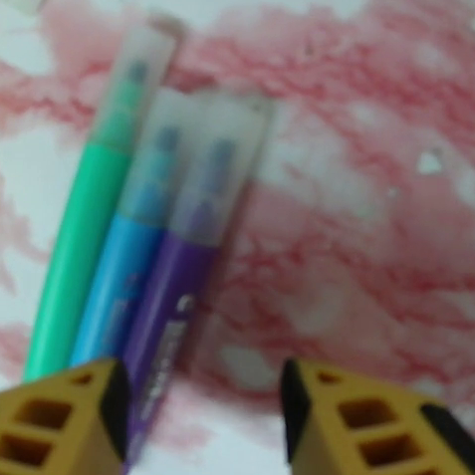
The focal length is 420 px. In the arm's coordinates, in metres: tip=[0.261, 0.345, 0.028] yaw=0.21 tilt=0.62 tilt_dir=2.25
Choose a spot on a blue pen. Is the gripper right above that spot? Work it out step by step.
Blue pen: at (120, 280)
Spot straight below the gripper: (239, 354)
Error right in the image ≈ -0.029 m
Error up in the image ≈ 0.024 m
Image right, in the arm's axes = (cos(yaw), sin(yaw)) = (cos(0.21), sin(0.21)) = (0.978, 0.208)
Image up, in the arm's axes = (-sin(yaw), cos(yaw)) = (-0.208, 0.978)
Move = error right * image right + error up * image up = -0.029 * (0.978, 0.208) + 0.024 * (-0.208, 0.978) = (-0.033, 0.017) m
New position = tip + move = (0.261, 0.345) + (-0.033, 0.017) = (0.228, 0.362) m
Length of the move = sqrt((-0.033)^2 + 0.017^2) = 0.037 m
Lined up (within 0.02 m)? 0.037 >= 0.02, so no
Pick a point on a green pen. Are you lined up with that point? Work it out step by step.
Green pen: at (76, 230)
Spot straight below the gripper: (239, 354)
Error right in the image ≈ -0.043 m
Error up in the image ≈ 0.037 m
Image right, in the arm's axes = (cos(yaw), sin(yaw)) = (cos(0.21), sin(0.21)) = (0.978, 0.208)
Image up, in the arm's axes = (-sin(yaw), cos(yaw)) = (-0.208, 0.978)
Move = error right * image right + error up * image up = -0.043 * (0.978, 0.208) + 0.037 * (-0.208, 0.978) = (-0.050, 0.027) m
New position = tip + move = (0.261, 0.345) + (-0.050, 0.027) = (0.211, 0.372) m
Length of the move = sqrt((-0.050)^2 + 0.027^2) = 0.057 m
Lined up (within 0.02 m)? 0.057 >= 0.02, so no
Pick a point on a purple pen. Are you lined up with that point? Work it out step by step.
Purple pen: at (175, 300)
Spot straight below the gripper: (239, 354)
Error right in the image ≈ -0.013 m
Error up in the image ≈ 0.018 m
Image right, in the arm's axes = (cos(yaw), sin(yaw)) = (cos(0.21), sin(0.21)) = (0.978, 0.208)
Image up, in the arm's axes = (-sin(yaw), cos(yaw)) = (-0.208, 0.978)
Move = error right * image right + error up * image up = -0.013 * (0.978, 0.208) + 0.018 * (-0.208, 0.978) = (-0.016, 0.015) m
New position = tip + move = (0.261, 0.345) + (-0.016, 0.015) = (0.245, 0.360) m
Length of the move = sqrt((-0.016)^2 + 0.015^2) = 0.022 m
Lined up (within 0.02 m)? 0.022 >= 0.02, so no
